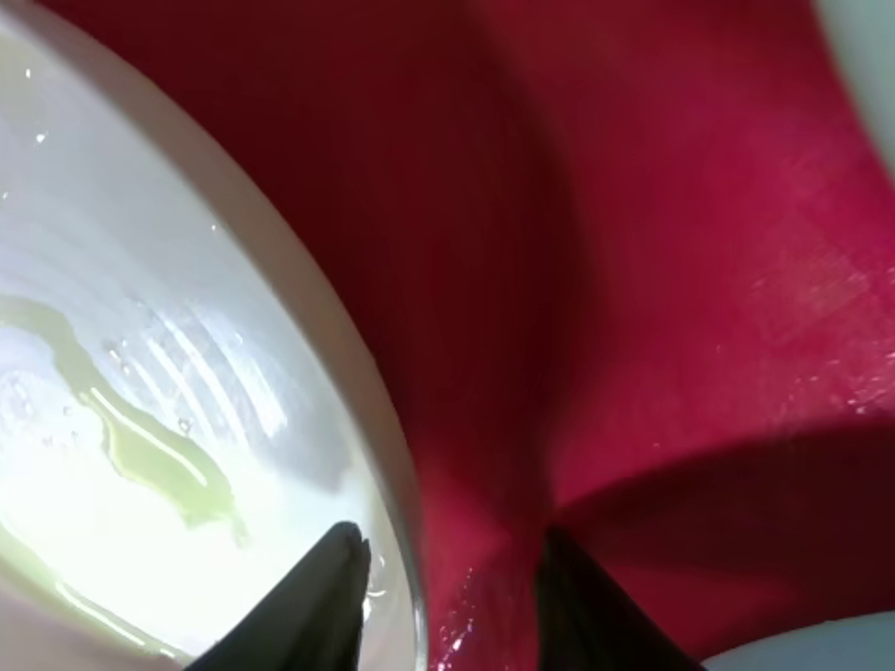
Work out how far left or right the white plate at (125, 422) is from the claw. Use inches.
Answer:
left by 2.3 in
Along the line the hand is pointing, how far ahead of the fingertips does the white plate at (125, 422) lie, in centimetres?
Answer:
about 2.2 cm
